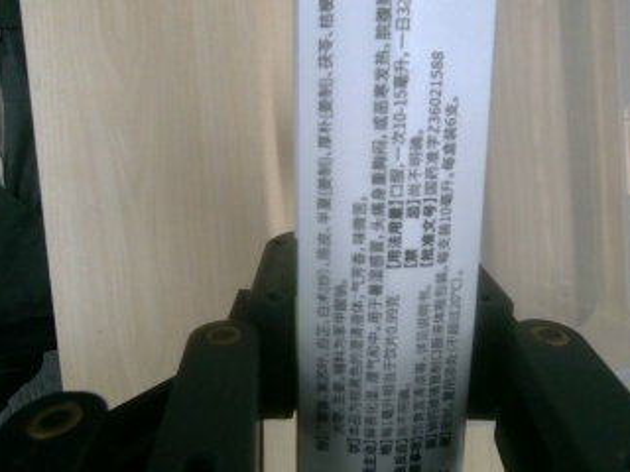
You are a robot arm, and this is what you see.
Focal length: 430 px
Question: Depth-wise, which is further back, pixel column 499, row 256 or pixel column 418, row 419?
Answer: Pixel column 499, row 256

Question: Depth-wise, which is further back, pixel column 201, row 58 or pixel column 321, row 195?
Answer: Pixel column 201, row 58

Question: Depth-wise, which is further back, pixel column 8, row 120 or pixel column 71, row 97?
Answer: Pixel column 8, row 120

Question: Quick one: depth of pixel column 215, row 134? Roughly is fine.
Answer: 29 cm

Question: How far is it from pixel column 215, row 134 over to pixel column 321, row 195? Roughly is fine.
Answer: 25 cm

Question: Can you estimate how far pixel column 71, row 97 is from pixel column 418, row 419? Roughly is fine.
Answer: 30 cm

